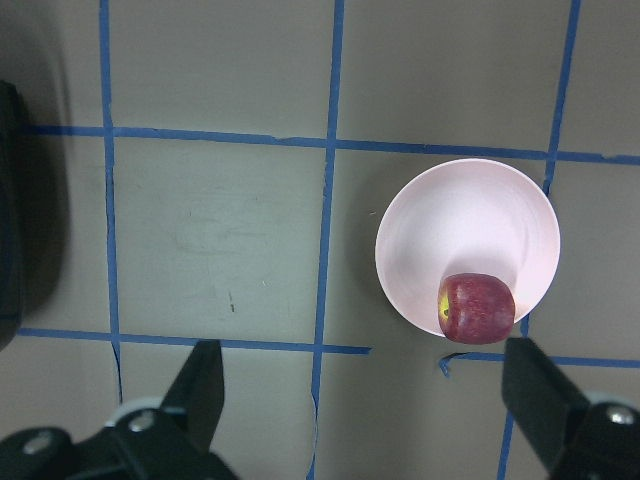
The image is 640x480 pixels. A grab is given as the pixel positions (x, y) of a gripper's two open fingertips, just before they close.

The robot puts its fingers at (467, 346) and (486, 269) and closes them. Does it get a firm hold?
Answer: Yes

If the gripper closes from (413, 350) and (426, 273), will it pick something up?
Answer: No

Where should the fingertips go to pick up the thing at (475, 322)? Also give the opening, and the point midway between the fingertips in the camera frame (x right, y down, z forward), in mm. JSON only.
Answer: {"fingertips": [[460, 346], [491, 269]], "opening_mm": 89, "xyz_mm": [154, 73, 488]}

